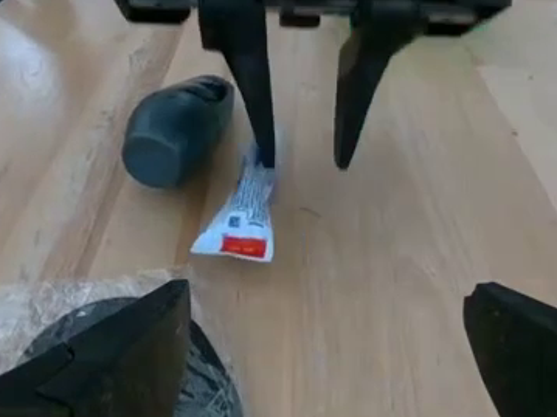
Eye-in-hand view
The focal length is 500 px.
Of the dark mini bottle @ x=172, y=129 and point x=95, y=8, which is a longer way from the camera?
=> point x=95, y=8
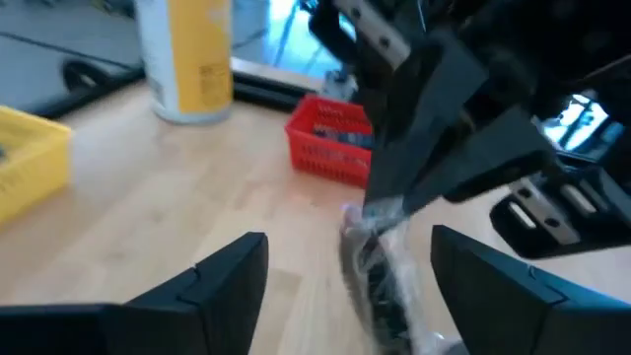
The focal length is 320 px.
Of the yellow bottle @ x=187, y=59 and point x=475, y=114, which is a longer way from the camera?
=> the yellow bottle @ x=187, y=59
